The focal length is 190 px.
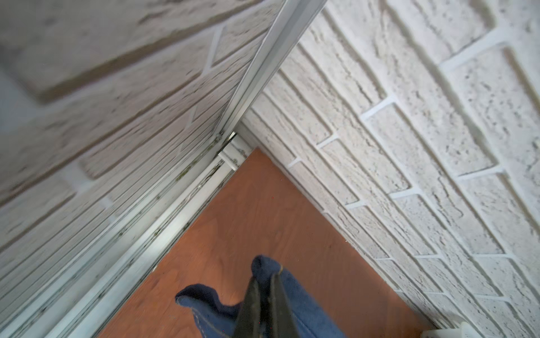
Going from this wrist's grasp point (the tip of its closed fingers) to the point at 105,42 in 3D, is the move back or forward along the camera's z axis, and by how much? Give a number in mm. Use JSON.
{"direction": "back", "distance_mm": 19}

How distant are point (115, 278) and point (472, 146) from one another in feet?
1.636

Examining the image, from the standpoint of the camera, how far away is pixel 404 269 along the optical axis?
1.482 ft

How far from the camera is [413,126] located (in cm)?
25.7

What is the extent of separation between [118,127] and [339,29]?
25.7 cm

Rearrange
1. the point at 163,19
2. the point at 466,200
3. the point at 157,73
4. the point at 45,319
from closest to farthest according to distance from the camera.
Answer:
the point at 163,19 → the point at 157,73 → the point at 45,319 → the point at 466,200

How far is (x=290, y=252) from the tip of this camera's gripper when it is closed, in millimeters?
317

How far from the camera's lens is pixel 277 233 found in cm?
38.6

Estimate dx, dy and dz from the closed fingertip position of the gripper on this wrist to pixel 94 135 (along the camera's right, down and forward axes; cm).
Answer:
(-9.8, -7.2, 1.5)

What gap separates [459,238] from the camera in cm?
32.8

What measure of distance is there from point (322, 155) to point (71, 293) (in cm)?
41.9

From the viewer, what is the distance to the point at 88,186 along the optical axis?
0.145 metres

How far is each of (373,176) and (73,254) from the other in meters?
0.457

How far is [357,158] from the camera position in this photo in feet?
1.085

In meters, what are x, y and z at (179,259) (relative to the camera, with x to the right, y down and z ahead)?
(-0.132, 0.121, 0.287)

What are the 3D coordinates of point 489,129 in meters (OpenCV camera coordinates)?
(0.262, -0.049, 0.221)

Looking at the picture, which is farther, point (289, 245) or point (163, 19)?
point (289, 245)

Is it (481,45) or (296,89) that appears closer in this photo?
(481,45)

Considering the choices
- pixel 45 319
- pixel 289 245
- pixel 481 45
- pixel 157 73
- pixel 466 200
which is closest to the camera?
pixel 157 73

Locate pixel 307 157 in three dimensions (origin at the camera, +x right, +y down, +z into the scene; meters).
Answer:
(0.084, -0.030, 0.384)

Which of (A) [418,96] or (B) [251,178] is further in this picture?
(B) [251,178]

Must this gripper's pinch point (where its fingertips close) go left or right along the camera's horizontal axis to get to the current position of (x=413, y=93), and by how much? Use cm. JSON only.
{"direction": "right", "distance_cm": 18.5}

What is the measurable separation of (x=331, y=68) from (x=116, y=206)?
0.333 meters

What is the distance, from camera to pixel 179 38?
0.358ft

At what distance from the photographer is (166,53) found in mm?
109

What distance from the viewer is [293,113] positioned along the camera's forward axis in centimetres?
33.7

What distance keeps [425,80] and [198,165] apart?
0.367m
